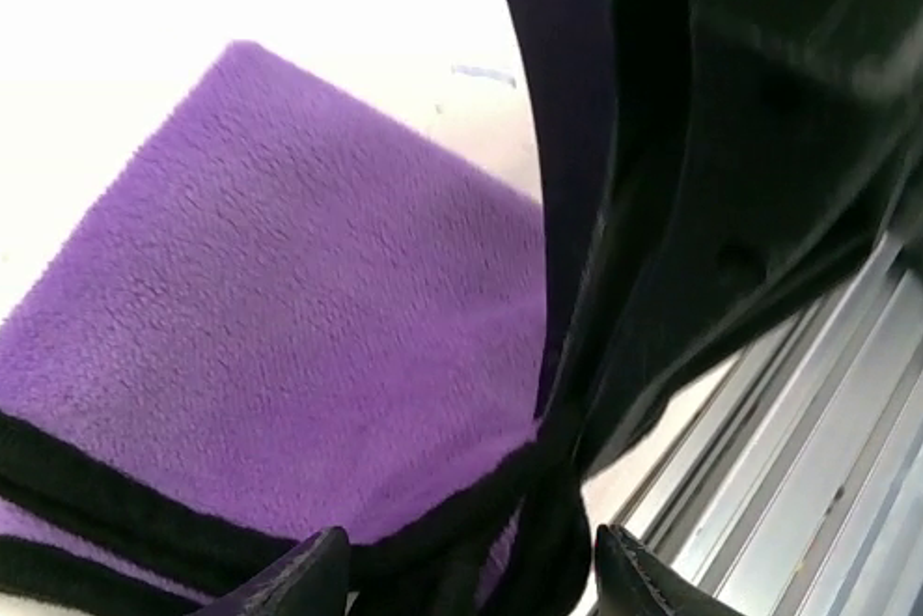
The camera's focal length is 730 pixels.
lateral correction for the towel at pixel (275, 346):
left
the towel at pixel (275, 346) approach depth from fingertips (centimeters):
5
